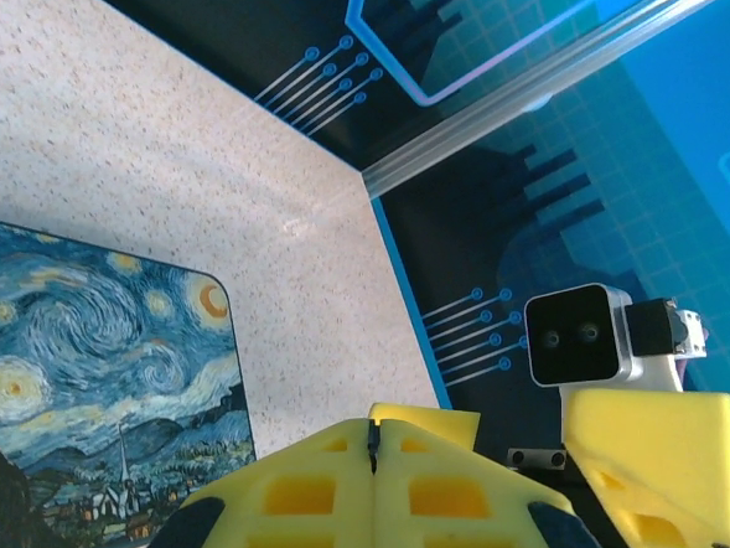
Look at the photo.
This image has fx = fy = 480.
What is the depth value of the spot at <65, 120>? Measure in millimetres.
333 mm

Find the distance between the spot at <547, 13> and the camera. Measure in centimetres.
62.5 cm

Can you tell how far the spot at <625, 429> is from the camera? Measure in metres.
0.109 m

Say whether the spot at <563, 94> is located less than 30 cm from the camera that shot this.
No

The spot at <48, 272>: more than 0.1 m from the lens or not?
Yes

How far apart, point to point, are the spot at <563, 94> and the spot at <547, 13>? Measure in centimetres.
12.7 cm

